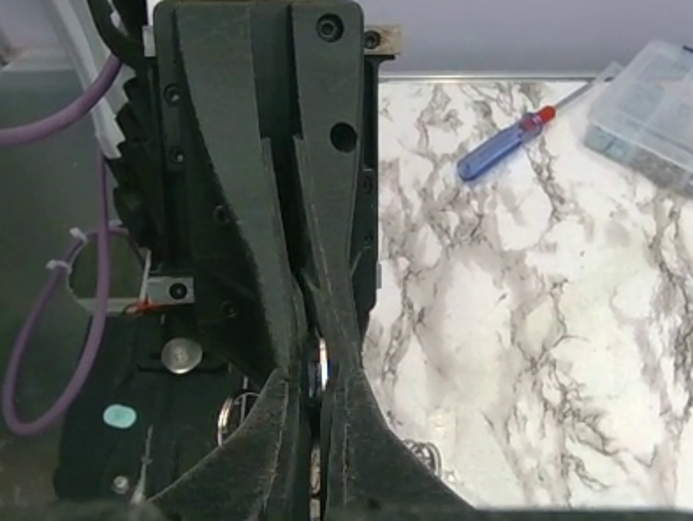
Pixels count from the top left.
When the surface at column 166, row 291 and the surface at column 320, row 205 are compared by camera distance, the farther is the surface at column 166, row 291.
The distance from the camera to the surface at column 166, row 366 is 508 millimeters.
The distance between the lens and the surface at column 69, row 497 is 451 millimeters.
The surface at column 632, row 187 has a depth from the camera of 613 millimeters.
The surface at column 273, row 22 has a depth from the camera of 198 millimeters.
